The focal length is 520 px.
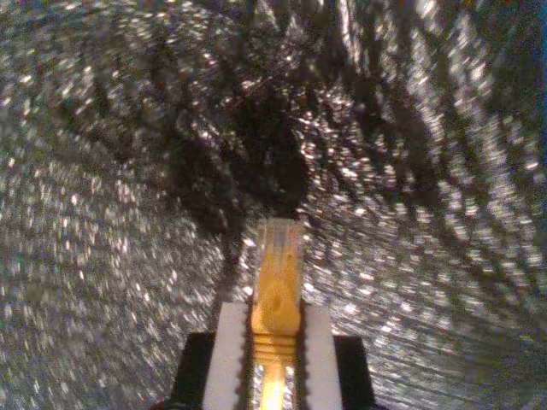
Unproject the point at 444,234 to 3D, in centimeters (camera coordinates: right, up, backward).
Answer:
(5.7, -1.1, -18.1)

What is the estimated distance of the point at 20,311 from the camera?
16.7 centimetres

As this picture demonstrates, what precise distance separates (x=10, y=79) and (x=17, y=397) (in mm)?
112

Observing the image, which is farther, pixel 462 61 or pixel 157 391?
pixel 157 391

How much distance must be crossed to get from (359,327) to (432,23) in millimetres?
108

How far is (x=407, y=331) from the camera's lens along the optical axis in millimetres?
198

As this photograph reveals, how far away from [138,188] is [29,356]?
2.84 inches

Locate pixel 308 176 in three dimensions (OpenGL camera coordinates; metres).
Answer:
(0.009, 0.008, -0.163)

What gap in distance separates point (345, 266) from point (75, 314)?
91 mm

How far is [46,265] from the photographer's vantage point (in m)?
0.161

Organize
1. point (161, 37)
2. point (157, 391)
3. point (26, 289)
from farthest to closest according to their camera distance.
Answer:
1. point (157, 391)
2. point (26, 289)
3. point (161, 37)

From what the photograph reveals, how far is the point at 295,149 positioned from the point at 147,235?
53mm

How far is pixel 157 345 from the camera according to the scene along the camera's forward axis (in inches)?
7.14

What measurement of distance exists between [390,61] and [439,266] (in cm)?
7.7

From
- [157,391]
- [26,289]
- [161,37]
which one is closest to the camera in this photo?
[161,37]

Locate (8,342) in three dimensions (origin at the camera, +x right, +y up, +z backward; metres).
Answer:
(-0.089, -0.046, -0.172)

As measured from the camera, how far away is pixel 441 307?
0.641 feet

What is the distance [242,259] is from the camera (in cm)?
17.1

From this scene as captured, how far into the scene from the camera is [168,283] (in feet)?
0.561

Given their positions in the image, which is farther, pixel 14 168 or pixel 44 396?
pixel 44 396

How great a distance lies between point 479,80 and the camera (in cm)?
15.8

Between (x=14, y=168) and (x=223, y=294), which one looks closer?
(x=14, y=168)

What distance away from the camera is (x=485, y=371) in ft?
0.701
